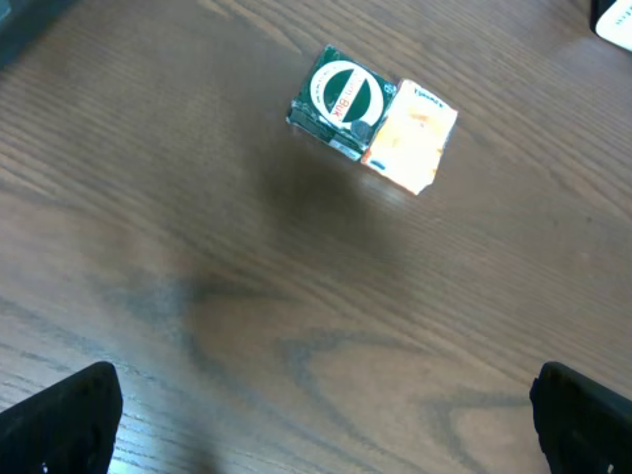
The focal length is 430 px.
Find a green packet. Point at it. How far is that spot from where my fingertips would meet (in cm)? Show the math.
Where the fingertips would meet: at (318, 389), depth: about 9.5 cm
Green packet: at (341, 100), depth: about 30.6 cm
Forward = object depth - fingertip depth = 30.6 - 9.5 = 21.1 cm
Right of the fingertips: about 1.4 cm
Down from the fingertips: about -13.2 cm
Straight-line distance = sqrt(forward^2 + right^2 + down^2) = sqrt(21.1^2 + 1.4^2 + (-13.2)^2) = 24.9 cm
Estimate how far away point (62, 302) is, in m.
0.246
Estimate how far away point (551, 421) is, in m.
0.086
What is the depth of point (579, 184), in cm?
39.1
